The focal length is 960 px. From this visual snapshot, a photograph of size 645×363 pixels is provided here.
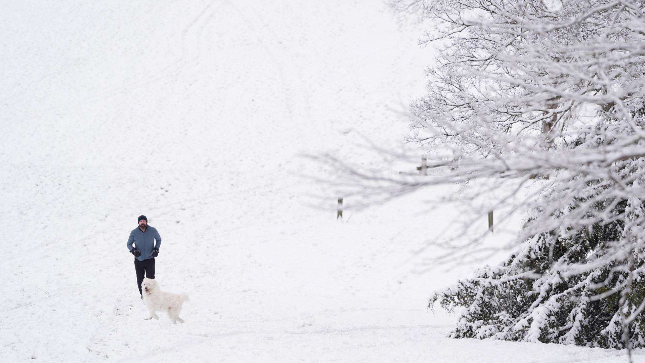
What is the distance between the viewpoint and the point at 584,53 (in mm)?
7418

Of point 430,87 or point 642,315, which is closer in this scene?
point 642,315

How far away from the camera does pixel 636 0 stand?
28.0ft

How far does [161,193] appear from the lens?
34.4m

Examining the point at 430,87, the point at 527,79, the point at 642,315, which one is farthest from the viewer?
the point at 430,87

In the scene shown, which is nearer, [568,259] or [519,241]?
[519,241]

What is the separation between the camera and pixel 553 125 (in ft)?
31.8

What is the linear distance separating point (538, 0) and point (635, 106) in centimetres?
185

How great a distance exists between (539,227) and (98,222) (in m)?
26.4

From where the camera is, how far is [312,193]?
1330 inches

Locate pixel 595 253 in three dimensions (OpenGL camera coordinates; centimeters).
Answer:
(298, -79, -1052)

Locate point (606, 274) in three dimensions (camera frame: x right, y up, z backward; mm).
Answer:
(3228, -1053, -10937)

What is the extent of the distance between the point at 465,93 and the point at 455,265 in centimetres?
846

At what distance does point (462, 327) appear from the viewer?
13.8 metres

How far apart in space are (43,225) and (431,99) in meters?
18.2

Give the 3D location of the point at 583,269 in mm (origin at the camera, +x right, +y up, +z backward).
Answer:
(1583, -532, -5824)

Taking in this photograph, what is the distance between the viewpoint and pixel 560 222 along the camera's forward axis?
577 centimetres

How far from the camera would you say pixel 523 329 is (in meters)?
12.6

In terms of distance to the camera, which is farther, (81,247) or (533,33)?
(81,247)

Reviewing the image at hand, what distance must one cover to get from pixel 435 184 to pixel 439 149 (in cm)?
3196

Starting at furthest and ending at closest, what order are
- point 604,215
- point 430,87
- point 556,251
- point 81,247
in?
point 81,247 → point 430,87 → point 556,251 → point 604,215

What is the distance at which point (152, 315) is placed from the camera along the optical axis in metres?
16.6

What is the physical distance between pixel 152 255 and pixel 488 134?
1404cm
